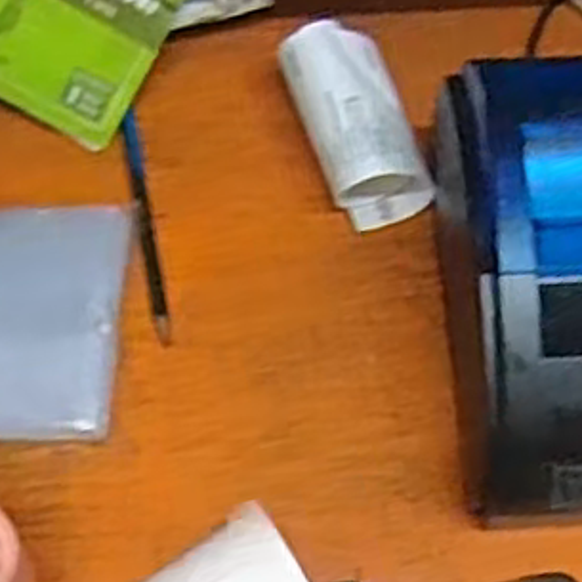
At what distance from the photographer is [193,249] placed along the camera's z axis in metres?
0.55

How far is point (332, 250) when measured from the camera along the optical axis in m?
0.55

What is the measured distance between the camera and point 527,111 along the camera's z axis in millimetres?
463

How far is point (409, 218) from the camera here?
560mm

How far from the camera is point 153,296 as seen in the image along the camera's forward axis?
1.776ft

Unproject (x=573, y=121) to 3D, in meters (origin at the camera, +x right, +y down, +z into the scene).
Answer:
(0.109, -0.066, 0.462)

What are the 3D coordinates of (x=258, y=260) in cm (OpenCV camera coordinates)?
(-1.4, -1.4, 54.9)

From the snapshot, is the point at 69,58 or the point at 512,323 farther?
the point at 69,58

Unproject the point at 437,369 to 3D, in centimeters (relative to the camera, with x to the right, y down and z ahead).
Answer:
(6.5, 3.4, 52.8)

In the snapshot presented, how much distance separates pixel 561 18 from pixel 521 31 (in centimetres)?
2.3

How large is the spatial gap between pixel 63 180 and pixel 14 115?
0.141ft

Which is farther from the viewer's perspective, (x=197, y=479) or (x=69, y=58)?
(x=69, y=58)

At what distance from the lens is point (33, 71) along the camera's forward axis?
564mm

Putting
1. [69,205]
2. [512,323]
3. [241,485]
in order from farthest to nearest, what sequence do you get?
1. [69,205]
2. [241,485]
3. [512,323]

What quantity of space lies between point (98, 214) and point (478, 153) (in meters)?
0.18

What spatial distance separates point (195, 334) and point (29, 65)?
0.15 meters

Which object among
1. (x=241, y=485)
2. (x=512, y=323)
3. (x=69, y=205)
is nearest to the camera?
(x=512, y=323)

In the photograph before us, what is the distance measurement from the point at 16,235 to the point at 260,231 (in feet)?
0.36

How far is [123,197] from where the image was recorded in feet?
1.84

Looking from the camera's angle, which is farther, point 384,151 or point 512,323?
point 384,151

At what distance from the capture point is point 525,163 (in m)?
0.46

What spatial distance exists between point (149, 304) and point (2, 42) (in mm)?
138

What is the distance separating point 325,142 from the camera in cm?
53.9
